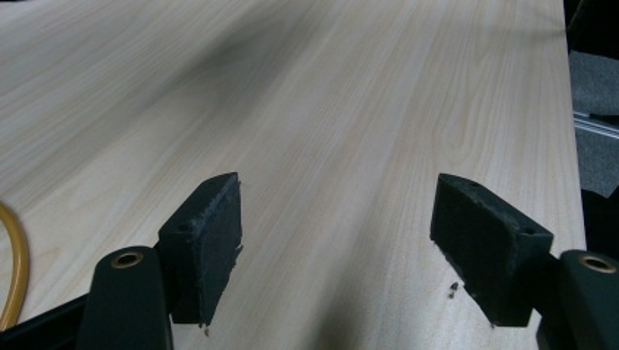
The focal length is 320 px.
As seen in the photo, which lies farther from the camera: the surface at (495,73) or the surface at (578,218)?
The surface at (495,73)
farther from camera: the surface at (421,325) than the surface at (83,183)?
No
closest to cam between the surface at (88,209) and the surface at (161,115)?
The surface at (88,209)
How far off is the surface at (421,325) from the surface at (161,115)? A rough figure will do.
Roughly 191 mm
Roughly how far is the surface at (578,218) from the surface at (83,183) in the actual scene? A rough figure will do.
Roughly 268 mm
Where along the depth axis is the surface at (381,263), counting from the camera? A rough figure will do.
Roughly 149 mm
